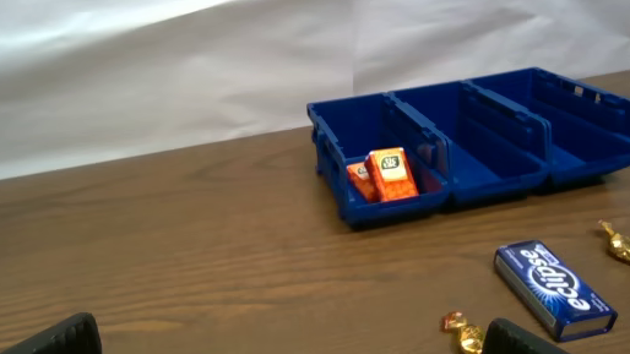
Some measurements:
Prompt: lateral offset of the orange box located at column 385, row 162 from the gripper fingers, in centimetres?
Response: 8.2 cm to the right.

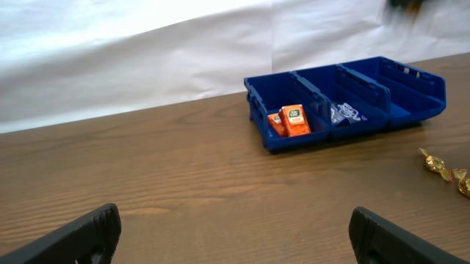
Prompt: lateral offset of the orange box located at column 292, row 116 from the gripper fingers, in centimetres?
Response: 8.4 cm to the right.

